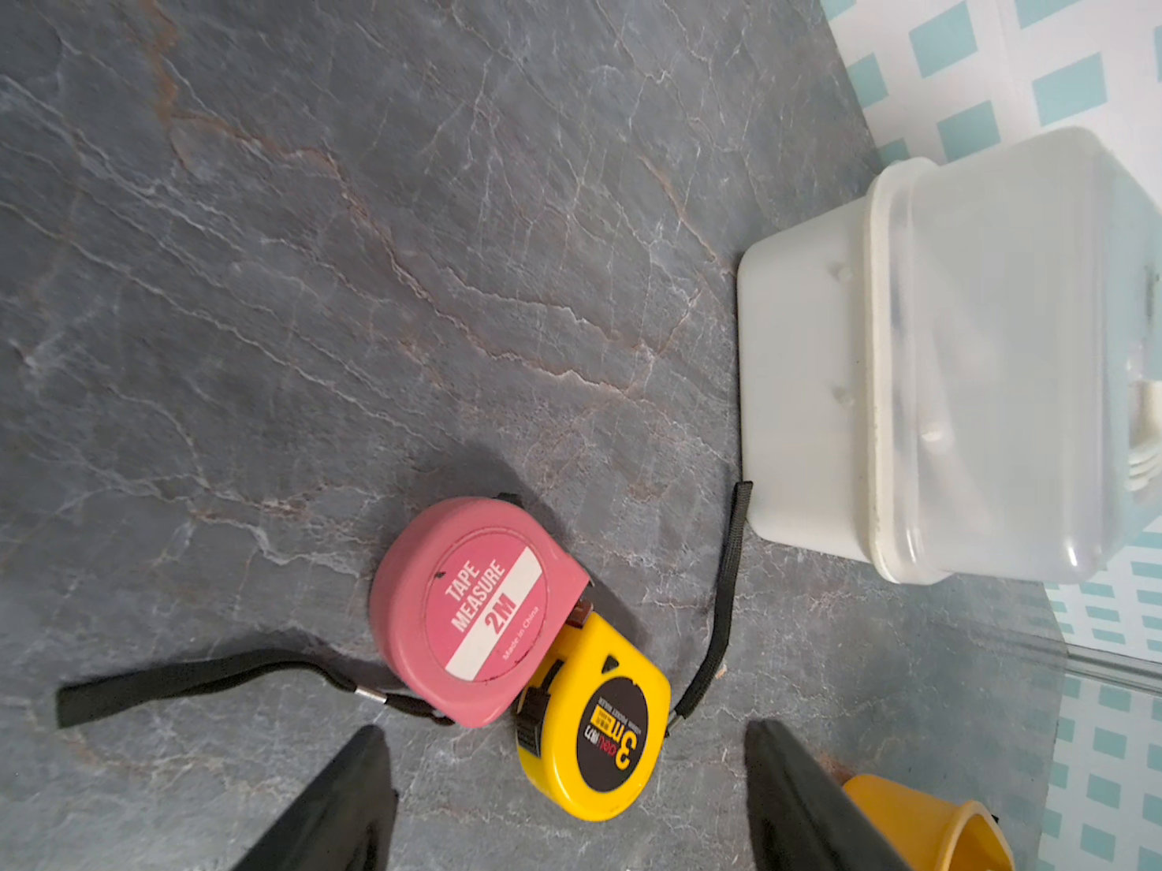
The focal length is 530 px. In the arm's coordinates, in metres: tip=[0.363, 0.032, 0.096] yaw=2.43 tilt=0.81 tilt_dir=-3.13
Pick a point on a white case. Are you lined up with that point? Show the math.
White case: at (947, 353)
Spot straight below the gripper: (419, 662)
Gap right in the image ≈ 0.165 m
Gap up in the image ≈ 0.089 m
Image right, in the arm's axes = (cos(yaw), sin(yaw)) = (cos(2.43), sin(2.43)) = (-0.757, 0.653)
Image up, in the arm's axes = (-sin(yaw), cos(yaw)) = (-0.653, -0.757)
Move = gap right · image right + gap up · image up = 0.165 · (-0.757, 0.653) + 0.089 · (-0.653, -0.757) = (-0.183, 0.040) m
Target = tip + move = (0.363, 0.032) + (-0.183, 0.040) = (0.180, 0.072) m
Length of the move = √((-0.183)² + 0.040²) = 0.187 m
Lined up (within 0.02 m)? 0.187 ≥ 0.02, so no
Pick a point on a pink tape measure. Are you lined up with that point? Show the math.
Pink tape measure: at (475, 612)
Spot straight below the gripper: (419, 662)
Gap right in the image ≈ 0.017 m
Gap up in the image ≈ 0.011 m
Image right, in the arm's axes = (cos(yaw), sin(yaw)) = (cos(2.43), sin(2.43)) = (-0.757, 0.653)
Image up, in the arm's axes = (-sin(yaw), cos(yaw)) = (-0.653, -0.757)
Move = gap right · image right + gap up · image up = 0.017 · (-0.757, 0.653) + 0.011 · (-0.653, -0.757) = (-0.020, 0.003) m
Target = tip + move = (0.363, 0.032) + (-0.020, 0.003) = (0.343, 0.035) m
Length of the move = √((-0.020)² + 0.003²) = 0.02022 m
Lined up (within 0.02 m)? 0.02022 ≥ 0.02, so no
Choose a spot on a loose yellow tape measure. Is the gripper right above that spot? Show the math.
Loose yellow tape measure: at (595, 727)
Spot straight below the gripper: (419, 662)
Gap right in the image ≈ 0.059 m
Gap up in the image ≈ -0.030 m
Image right, in the arm's axes = (cos(yaw), sin(yaw)) = (cos(2.43), sin(2.43)) = (-0.757, 0.653)
Image up, in the arm's axes = (-sin(yaw), cos(yaw)) = (-0.653, -0.757)
Move = gap right · image right + gap up · image up = 0.059 · (-0.757, 0.653) + (-0.030) · (-0.653, -0.757) = (-0.025, 0.061) m
Target = tip + move = (0.363, 0.032) + (-0.025, 0.061) = (0.338, 0.093) m
Length of the move = √((-0.025)² + 0.061²) = 0.066 m
Lined up (within 0.02 m)? 0.066 ≥ 0.02, so no
